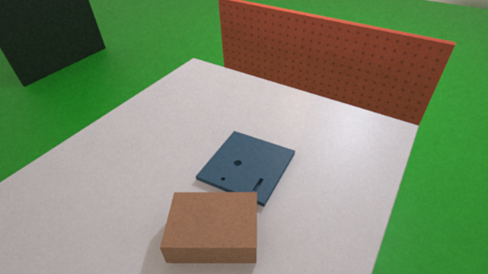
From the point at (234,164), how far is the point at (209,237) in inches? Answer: 7.9 inches.
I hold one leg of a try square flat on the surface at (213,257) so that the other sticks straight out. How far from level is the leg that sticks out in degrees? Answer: 0°.
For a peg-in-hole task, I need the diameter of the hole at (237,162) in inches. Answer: 0.7 inches.
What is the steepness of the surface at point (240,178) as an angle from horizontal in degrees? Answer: 0°.
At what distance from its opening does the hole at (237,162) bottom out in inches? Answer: 0.3 inches.
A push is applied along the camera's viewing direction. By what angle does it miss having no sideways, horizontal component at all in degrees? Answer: 49°.
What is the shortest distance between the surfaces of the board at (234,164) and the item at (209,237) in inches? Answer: 0.3 inches.
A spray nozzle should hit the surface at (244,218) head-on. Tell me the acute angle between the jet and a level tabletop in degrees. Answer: 90°.
